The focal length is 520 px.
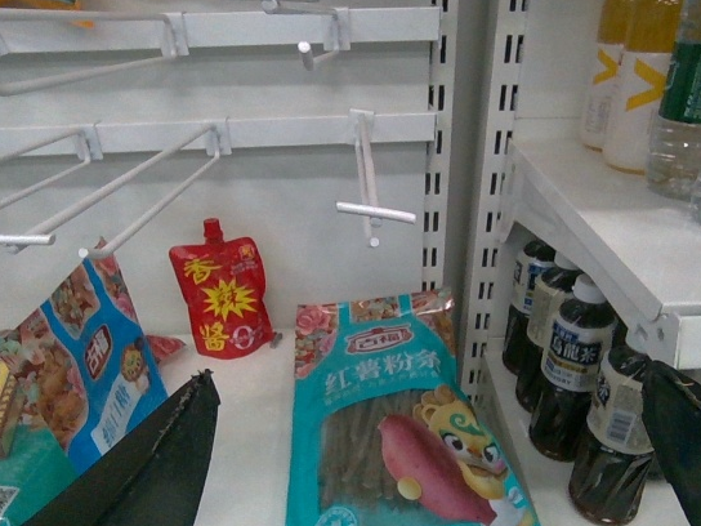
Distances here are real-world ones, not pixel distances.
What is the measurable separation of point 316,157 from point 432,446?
328 millimetres

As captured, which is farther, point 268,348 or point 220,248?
point 268,348

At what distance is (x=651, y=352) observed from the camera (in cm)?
28.4

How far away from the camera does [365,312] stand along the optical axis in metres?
0.660

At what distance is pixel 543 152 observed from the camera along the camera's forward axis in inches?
20.85

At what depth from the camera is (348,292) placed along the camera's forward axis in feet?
2.193

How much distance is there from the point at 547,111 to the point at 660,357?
36.8 centimetres

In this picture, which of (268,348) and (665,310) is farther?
(268,348)

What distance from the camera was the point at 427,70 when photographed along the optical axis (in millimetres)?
548

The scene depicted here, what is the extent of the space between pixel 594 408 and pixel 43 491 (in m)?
0.426

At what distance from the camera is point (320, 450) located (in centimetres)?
47.3

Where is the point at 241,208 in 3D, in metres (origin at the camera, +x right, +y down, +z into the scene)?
(-0.125, -0.063, 0.607)

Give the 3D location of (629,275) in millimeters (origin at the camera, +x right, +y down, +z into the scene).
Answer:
(172, 8, 309)

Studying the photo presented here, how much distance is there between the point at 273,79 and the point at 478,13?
22.6 centimetres

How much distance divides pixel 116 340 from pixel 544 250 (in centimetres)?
44.9

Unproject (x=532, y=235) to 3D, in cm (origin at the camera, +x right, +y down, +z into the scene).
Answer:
(22.0, -3.4, 61.8)

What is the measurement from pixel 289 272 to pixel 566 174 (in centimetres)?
34.1

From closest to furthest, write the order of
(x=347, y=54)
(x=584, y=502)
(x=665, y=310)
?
1. (x=665, y=310)
2. (x=584, y=502)
3. (x=347, y=54)

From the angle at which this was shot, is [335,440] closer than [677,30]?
No

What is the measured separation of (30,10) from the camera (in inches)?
16.80

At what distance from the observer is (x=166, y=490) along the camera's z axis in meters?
0.080

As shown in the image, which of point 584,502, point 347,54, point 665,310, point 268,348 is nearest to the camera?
point 665,310

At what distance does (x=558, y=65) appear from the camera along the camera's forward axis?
544 mm
